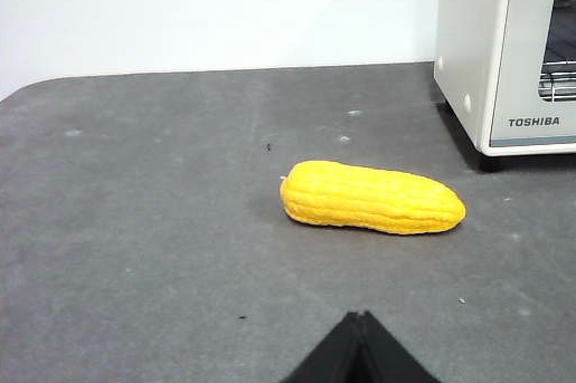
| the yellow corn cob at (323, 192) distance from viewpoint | 359 millimeters |
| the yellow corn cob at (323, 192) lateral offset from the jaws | left 26 millimeters |
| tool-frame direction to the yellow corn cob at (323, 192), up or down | down |
